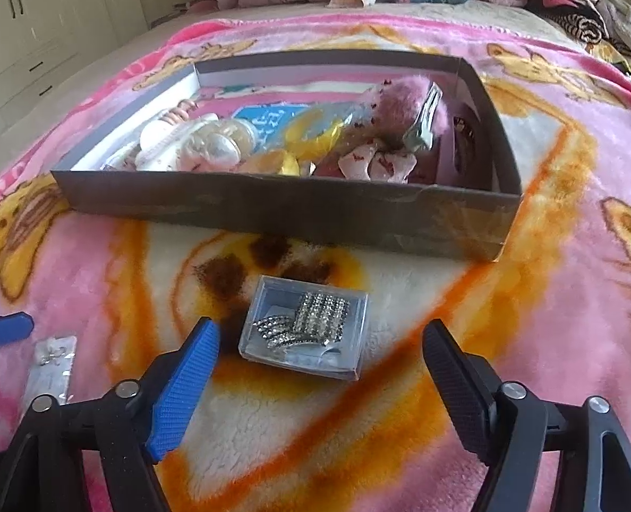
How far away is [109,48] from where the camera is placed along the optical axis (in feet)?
6.019

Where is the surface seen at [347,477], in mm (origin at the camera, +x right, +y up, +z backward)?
(11, -79, -97)

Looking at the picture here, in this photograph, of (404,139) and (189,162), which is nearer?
(404,139)

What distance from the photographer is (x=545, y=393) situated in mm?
97

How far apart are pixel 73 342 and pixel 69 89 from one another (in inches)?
41.17

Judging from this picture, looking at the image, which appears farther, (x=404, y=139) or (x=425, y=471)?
(x=404, y=139)

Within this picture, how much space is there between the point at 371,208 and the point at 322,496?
115 mm

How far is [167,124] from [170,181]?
0.284ft

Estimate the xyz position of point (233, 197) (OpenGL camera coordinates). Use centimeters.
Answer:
(-3.9, 2.7, -14.9)

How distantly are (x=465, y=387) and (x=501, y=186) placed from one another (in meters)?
0.104

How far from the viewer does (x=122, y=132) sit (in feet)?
0.808

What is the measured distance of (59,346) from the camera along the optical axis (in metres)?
0.128

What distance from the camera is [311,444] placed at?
0.107 meters

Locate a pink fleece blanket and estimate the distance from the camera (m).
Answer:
(562, 209), 0.154 m

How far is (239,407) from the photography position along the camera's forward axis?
0.384 ft

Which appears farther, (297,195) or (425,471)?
(297,195)

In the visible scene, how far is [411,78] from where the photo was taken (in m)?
0.154

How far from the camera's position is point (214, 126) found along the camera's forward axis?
0.619ft
